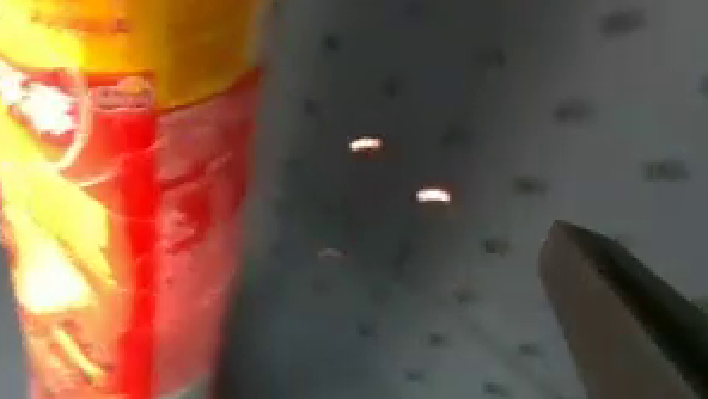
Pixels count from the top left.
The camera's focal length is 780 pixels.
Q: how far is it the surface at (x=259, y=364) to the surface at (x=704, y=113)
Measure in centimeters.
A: Looks like 18.7 centimeters.
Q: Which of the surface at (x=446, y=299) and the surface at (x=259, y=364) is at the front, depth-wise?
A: It looks like the surface at (x=446, y=299) is nearer.
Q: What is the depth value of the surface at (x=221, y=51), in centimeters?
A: Looks like 15.1 centimeters.
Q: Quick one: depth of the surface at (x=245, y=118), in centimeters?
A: Roughly 17.5 centimeters from the viewpoint.
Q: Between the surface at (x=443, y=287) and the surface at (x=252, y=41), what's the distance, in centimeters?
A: It's about 12.5 centimeters.
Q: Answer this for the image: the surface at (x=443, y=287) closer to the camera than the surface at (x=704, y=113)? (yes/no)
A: no
